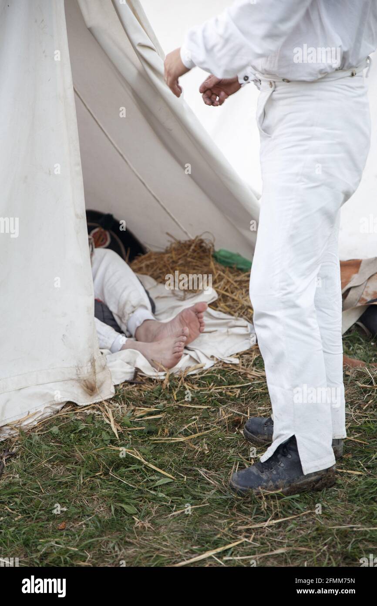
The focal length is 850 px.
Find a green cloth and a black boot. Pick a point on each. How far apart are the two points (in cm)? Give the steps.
Green cloth: at (232, 260), depth ≈ 380.2 cm
Black boot: at (281, 474), depth ≈ 228.0 cm
Offset across the image ≈ 65.7 cm
Depth offset = 380.2 - 228.0 = 152.2 cm
Straight-line distance = sqrt(offset across the image^2 + depth offset^2) = sqrt(65.7^2 + 152.2^2) = 165.8 cm
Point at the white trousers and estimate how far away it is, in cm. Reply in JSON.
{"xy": [304, 252], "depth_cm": 220.5}
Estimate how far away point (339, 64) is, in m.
2.142
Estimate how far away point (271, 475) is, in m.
2.289
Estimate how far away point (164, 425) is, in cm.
268.1
